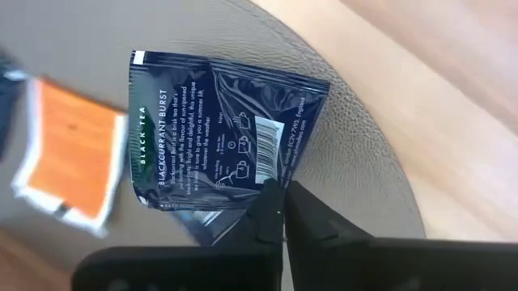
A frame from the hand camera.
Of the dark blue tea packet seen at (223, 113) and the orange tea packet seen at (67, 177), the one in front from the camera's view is the dark blue tea packet.
